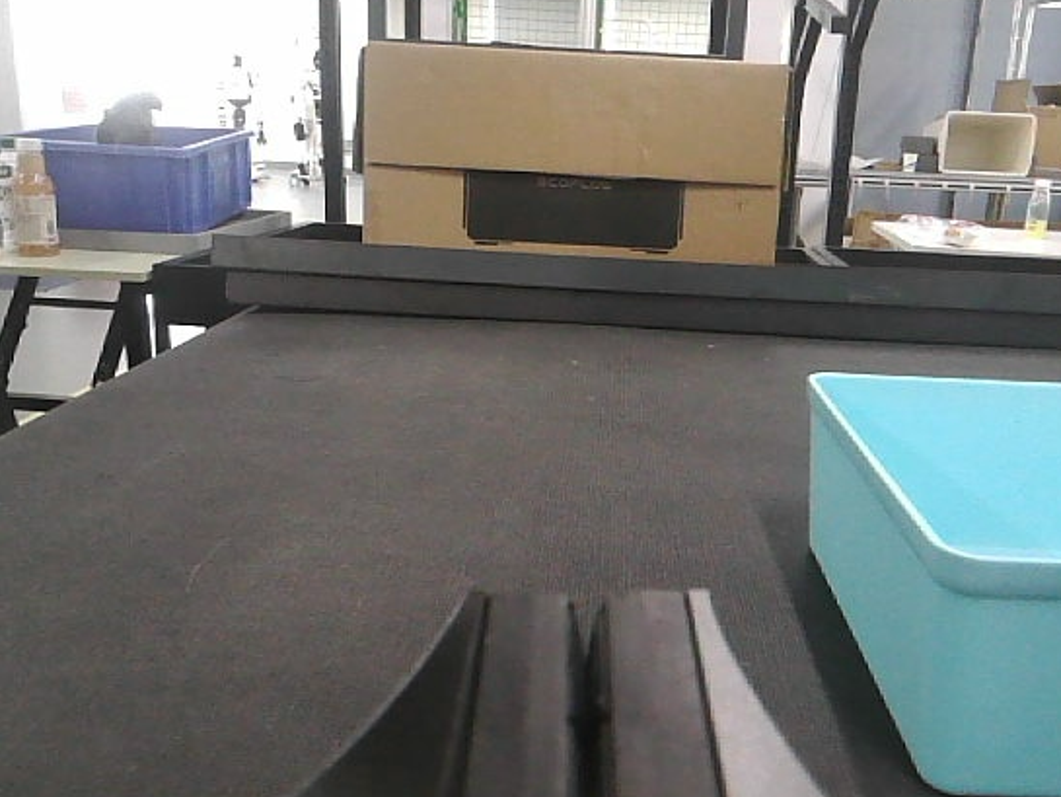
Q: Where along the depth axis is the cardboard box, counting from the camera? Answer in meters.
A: 1.074 metres.
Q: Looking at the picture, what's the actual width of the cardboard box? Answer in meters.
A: 0.220 metres.
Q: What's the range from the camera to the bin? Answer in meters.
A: 0.320 metres.
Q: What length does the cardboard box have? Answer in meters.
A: 0.469 metres.
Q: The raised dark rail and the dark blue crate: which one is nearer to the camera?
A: The raised dark rail.
